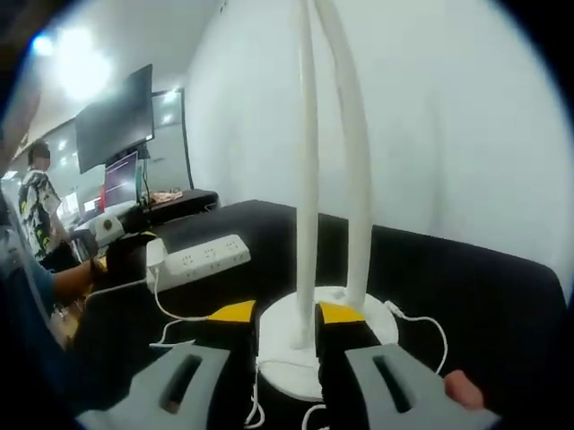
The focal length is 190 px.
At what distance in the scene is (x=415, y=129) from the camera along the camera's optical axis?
28.5cm

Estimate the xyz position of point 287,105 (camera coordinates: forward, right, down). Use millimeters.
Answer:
(584, -1, -392)

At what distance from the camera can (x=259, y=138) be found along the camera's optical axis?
0.785 meters

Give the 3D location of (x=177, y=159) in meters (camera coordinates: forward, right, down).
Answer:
(2.382, -1.637, -0.861)

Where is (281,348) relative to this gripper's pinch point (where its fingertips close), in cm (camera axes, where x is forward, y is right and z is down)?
(1.9, -1.7, 6.7)

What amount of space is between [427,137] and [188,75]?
2782 mm

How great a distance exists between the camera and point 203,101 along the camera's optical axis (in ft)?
4.503

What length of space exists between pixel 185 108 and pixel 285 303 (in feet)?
9.773

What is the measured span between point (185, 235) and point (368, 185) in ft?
1.834

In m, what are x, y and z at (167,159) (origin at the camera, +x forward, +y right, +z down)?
(2.303, -1.772, -0.843)

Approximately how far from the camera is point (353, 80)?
10.2cm

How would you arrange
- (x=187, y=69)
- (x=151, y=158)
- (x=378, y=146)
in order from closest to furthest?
(x=378, y=146) → (x=187, y=69) → (x=151, y=158)

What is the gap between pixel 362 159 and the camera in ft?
0.389

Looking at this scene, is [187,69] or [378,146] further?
[187,69]

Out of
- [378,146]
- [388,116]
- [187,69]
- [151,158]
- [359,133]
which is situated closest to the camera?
[359,133]

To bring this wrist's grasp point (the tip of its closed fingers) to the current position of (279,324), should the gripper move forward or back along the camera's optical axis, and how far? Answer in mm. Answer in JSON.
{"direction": "forward", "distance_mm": 48}

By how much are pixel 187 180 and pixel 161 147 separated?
67.6cm

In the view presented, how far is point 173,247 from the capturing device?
1.461 ft

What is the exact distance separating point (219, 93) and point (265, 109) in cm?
64.5

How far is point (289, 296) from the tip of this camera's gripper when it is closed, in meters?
0.102

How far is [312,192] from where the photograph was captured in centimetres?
11.6

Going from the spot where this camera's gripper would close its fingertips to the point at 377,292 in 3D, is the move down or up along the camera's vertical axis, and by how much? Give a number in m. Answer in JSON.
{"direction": "down", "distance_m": 0.044}

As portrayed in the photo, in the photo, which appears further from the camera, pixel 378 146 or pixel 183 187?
pixel 183 187

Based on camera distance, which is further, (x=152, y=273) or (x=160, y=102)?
(x=160, y=102)

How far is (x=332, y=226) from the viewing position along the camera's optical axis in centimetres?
47.0

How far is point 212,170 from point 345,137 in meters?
1.583

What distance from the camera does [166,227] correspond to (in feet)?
2.108
